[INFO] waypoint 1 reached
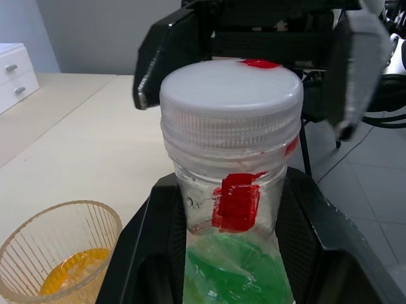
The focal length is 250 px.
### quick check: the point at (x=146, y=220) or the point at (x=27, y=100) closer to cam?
The point at (x=146, y=220)

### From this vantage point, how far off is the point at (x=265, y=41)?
About 109mm

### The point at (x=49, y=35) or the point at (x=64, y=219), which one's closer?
The point at (x=64, y=219)

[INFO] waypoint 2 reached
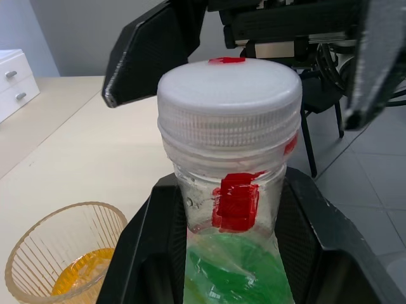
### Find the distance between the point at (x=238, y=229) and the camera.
About 70mm

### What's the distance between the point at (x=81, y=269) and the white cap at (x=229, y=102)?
About 196mm

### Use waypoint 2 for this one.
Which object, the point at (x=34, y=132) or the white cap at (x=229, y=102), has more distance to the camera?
The point at (x=34, y=132)

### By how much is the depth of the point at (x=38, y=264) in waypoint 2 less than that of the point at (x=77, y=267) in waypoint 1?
28mm

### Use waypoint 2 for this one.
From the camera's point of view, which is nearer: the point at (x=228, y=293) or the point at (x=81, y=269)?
The point at (x=228, y=293)

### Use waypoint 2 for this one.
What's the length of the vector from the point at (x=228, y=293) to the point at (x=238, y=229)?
About 50mm

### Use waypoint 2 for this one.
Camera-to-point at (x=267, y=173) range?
About 62mm

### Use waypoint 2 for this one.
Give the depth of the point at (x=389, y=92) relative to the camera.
About 55mm

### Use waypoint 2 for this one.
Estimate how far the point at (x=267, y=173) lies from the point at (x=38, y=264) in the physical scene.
About 167mm

